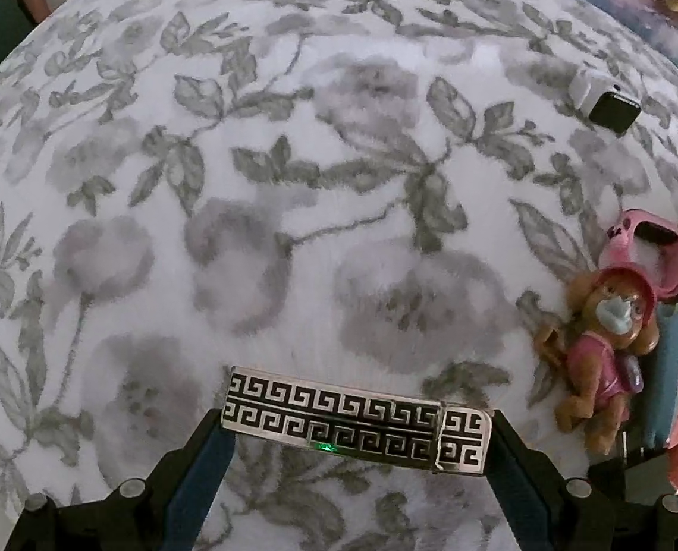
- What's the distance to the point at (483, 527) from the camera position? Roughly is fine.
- about 0.11 m
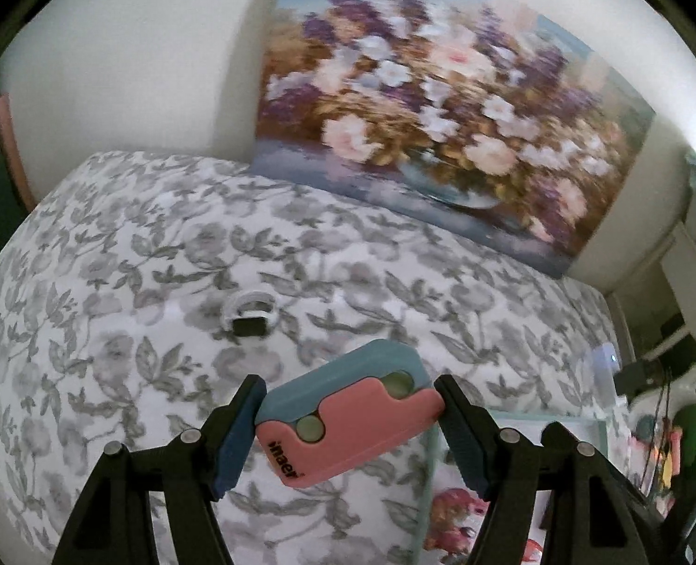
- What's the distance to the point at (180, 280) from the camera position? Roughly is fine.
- about 0.29 m
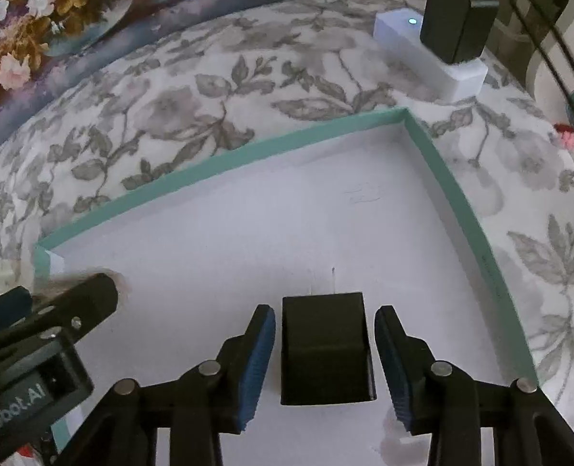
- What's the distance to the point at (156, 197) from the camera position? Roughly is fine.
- about 0.18 m
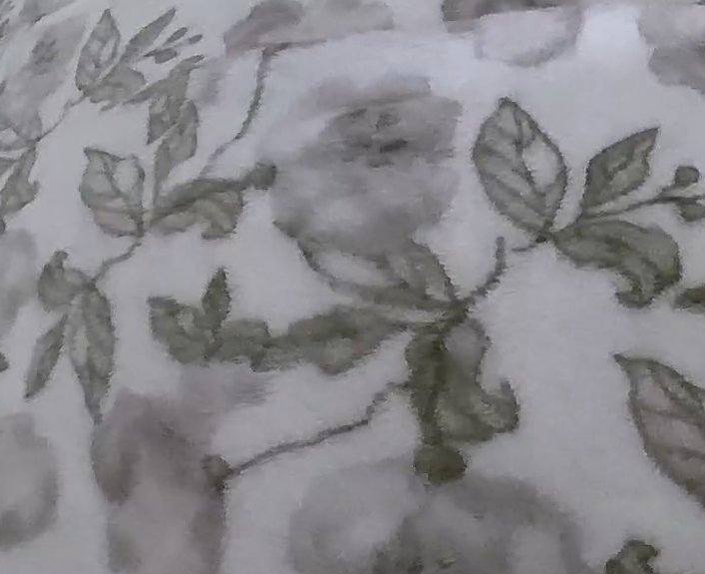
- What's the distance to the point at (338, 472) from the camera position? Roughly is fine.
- about 0.15 m
